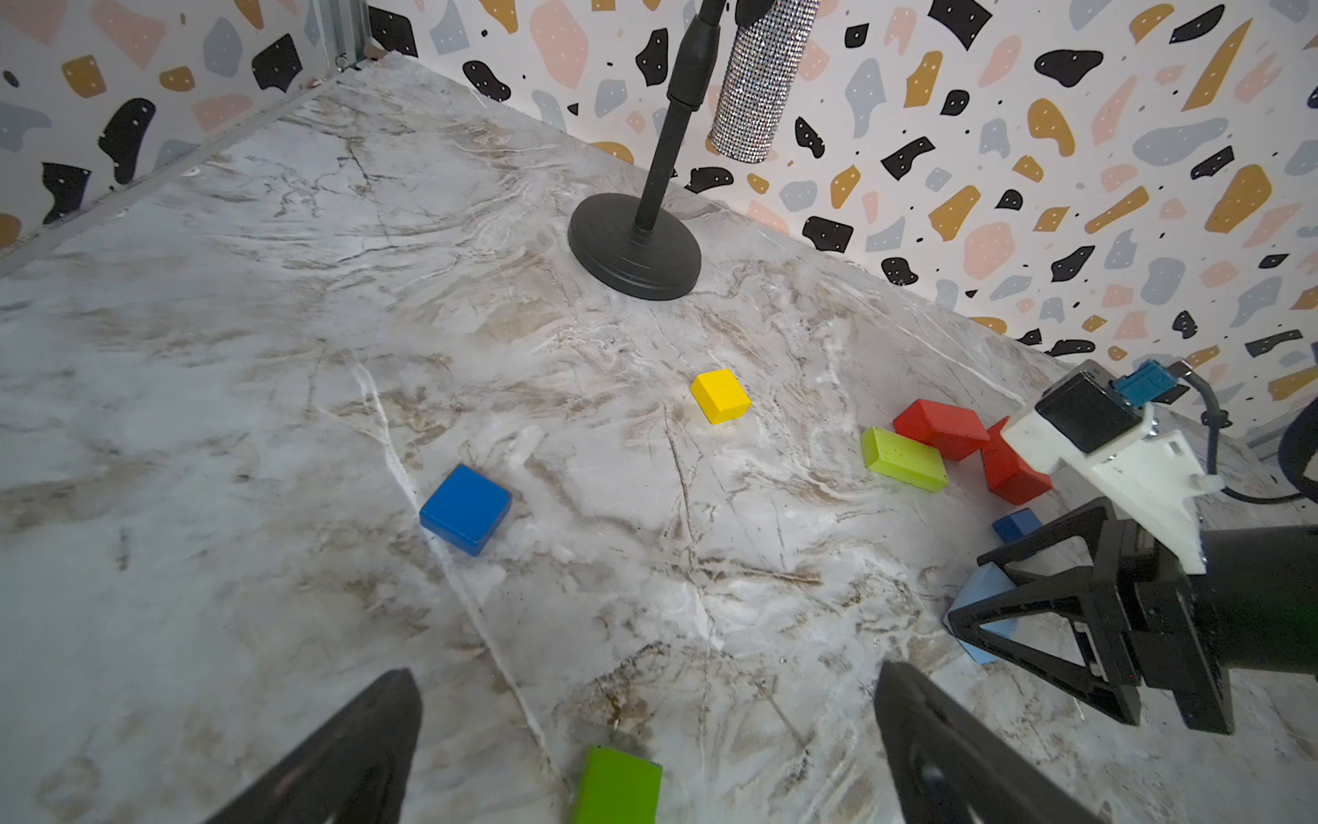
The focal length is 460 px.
Q1. If a curtain were drawn across the photo starting from the left edge, would the green block located at (899, 456) be hidden before the centre is?
(1) no
(2) yes
A1. 1

Q2. Reading this photo left to right like a line of text, which comes first, the green block located at (899, 456) or the blue block located at (464, 510)?
(1) the blue block
(2) the green block
A2. 1

Q3. Considering only the blue block located at (464, 510) and the green block located at (899, 456), is the blue block located at (464, 510) in the background or the foreground?
(1) the foreground
(2) the background
A3. 1

